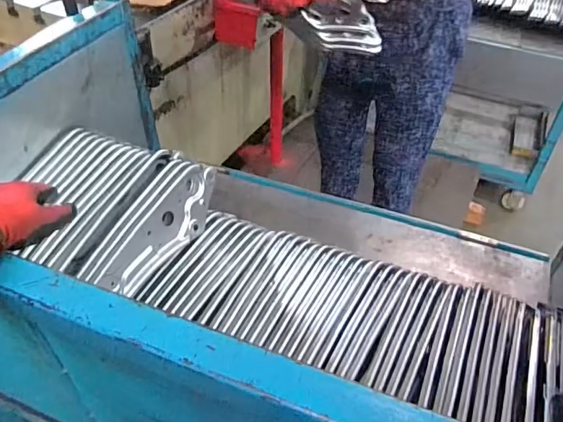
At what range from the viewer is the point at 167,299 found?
780mm

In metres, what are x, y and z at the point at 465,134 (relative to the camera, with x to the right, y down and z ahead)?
(0.885, -0.367, 2.332)

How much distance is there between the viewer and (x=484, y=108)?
8.604 ft

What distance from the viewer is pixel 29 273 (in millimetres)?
442

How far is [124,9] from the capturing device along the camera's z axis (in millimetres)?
945

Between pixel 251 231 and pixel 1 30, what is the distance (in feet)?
3.475

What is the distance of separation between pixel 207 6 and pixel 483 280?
103.4cm

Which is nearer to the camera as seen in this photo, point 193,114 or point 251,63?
point 193,114

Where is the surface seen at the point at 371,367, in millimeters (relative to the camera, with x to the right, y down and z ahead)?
(131, 228, 709)

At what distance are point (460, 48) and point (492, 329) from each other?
71.2 cm

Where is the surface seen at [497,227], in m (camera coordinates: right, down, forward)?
(1.061, 0.082, 2.388)

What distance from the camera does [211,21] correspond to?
4.679 ft

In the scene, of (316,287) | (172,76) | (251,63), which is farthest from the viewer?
(251,63)

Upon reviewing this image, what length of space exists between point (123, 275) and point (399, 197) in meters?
0.863

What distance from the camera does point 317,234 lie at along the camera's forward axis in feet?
3.707

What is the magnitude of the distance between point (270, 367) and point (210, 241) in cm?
50.3

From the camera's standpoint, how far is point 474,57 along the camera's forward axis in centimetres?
216.2

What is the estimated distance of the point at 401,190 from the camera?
4.480ft

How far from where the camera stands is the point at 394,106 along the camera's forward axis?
1.223m

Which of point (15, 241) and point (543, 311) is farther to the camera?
point (543, 311)

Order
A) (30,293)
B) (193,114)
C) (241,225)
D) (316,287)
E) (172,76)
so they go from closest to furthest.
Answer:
(30,293)
(316,287)
(241,225)
(172,76)
(193,114)

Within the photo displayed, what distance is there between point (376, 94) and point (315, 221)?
0.370 m

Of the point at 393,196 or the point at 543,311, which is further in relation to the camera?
the point at 393,196
